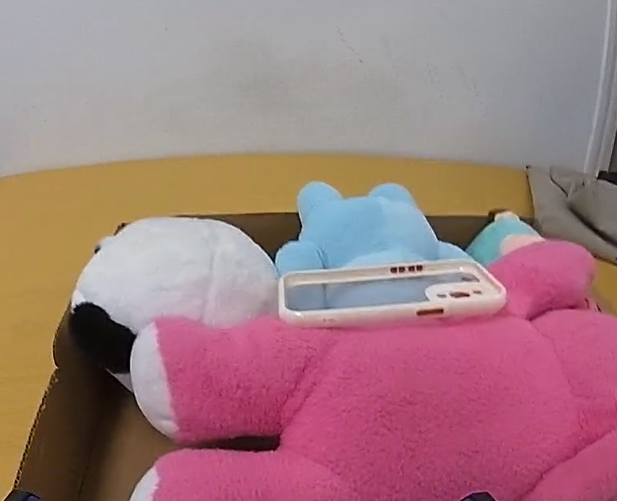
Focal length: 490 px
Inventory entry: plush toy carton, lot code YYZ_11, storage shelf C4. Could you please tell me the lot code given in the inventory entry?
The lot code is YYZ_11.
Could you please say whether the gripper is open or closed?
The gripper appears to be open.
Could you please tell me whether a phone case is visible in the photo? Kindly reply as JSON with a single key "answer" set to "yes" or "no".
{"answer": "yes"}
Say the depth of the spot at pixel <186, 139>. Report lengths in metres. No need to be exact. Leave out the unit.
0.93
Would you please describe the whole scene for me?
Several soft plush toys, in pink, light blue, teal and white with black, are gathered in a brown cardboard box. A clear phone case with a pale frame rests on top of them. The box sits on a yellow surface in front of a plain, light-coloured wall, with some greyish cloth off to the right.
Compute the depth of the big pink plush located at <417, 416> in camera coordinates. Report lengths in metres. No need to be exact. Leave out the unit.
0.24
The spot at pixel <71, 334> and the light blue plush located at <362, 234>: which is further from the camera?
light blue plush located at <362, 234>
